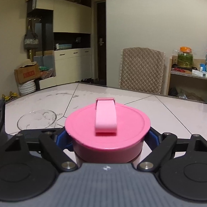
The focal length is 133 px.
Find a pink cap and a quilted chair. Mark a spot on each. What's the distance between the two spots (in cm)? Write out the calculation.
Pink cap: pixel (108, 126), depth ~ 10.3 cm
Quilted chair: pixel (141, 69), depth ~ 118.5 cm
Difference across the image ~ 41.4 cm
Depth difference = 118.5 - 10.3 = 108.2 cm
Straight-line distance = sqrt(difference across the image**2 + depth difference**2) = sqrt(41.4**2 + 108.2**2) = 115.8 cm
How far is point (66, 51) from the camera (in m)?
2.405
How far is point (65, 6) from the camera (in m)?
2.032
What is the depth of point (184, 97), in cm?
93.7
